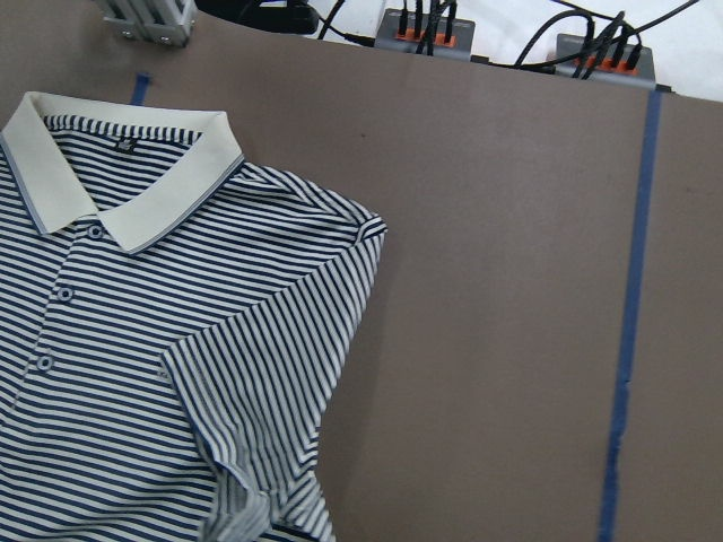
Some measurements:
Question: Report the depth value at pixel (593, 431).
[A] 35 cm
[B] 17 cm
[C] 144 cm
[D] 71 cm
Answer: A

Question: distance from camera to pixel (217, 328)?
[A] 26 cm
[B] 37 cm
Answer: B

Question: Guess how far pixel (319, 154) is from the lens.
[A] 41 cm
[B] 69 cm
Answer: A

